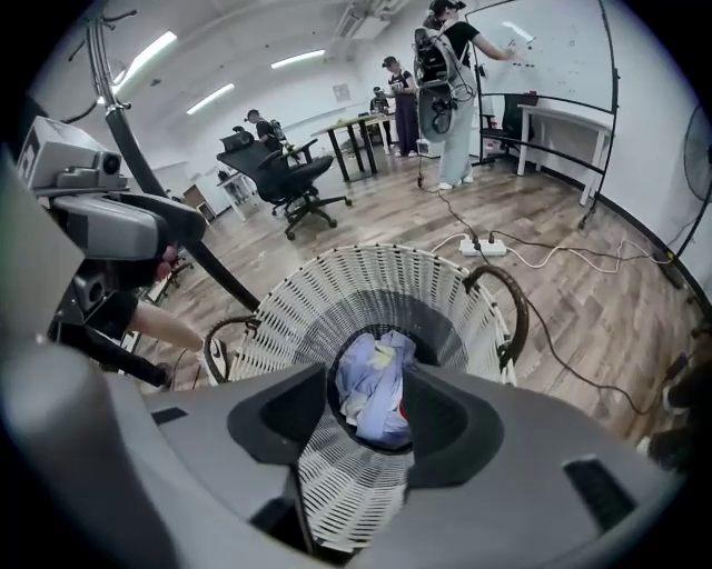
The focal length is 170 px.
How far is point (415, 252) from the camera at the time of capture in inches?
10.91

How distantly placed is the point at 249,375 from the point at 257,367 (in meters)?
0.021

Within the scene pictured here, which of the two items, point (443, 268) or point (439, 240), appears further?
point (439, 240)

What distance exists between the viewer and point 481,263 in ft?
2.275

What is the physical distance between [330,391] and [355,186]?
2.094 m

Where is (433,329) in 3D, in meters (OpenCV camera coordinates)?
(0.168, 0.110, 0.372)

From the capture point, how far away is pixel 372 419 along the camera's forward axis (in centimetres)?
32.6

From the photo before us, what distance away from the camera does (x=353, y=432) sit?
363 millimetres

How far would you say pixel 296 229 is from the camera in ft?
4.866

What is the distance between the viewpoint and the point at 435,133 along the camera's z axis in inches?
34.46

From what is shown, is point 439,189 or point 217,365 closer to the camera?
point 217,365

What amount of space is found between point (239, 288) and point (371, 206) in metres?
1.221

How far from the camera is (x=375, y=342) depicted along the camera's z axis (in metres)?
0.501

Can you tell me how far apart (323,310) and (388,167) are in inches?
99.40

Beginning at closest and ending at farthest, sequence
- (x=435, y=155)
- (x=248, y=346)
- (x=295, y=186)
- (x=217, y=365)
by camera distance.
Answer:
(x=248, y=346) → (x=217, y=365) → (x=295, y=186) → (x=435, y=155)

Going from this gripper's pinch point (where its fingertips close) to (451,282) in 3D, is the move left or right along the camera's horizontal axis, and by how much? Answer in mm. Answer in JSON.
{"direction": "right", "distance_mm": 150}

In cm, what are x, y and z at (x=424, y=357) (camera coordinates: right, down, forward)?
(17.8, 21.2, 44.0)

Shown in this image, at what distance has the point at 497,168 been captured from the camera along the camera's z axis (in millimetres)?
1419

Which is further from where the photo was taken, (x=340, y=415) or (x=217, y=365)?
(x=217, y=365)

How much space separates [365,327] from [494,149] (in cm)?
278.4

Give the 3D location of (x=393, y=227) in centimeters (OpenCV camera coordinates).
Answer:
(20.6, -36.5, 106.4)

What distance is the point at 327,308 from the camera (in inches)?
16.24

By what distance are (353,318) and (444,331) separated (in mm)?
249

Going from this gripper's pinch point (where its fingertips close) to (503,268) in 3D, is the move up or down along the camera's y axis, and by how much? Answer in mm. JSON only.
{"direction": "up", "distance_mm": 120}

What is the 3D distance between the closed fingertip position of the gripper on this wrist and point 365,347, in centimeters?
38.1

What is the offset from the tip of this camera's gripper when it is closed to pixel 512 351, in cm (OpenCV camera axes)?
(14.7, 1.1, 1.3)

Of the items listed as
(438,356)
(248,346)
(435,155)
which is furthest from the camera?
(435,155)
